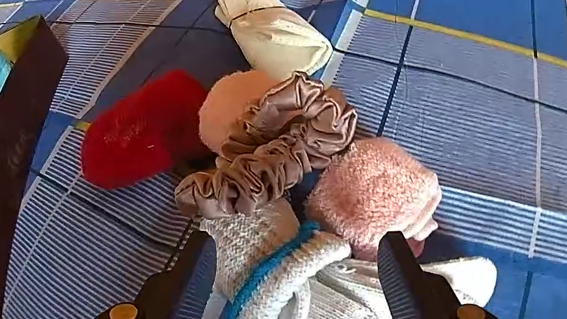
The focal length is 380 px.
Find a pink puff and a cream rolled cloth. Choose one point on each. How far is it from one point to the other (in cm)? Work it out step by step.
Pink puff: pixel (224, 99), depth ≈ 18.4 cm
Cream rolled cloth: pixel (280, 37), depth ≈ 22.5 cm
Gap in the image plane ≈ 4.9 cm
Depth gap = 22.5 - 18.4 = 4.1 cm
Distance = sqrt(gap in the image plane^2 + depth gap^2) = sqrt(4.9^2 + 4.1^2) = 6.4 cm
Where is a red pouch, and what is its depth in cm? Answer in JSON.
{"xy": [137, 130], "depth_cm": 20.1}
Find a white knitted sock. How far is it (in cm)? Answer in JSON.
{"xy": [311, 312], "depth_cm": 11.9}
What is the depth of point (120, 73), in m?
0.273
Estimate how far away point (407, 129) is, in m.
0.208
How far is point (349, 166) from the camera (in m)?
0.152
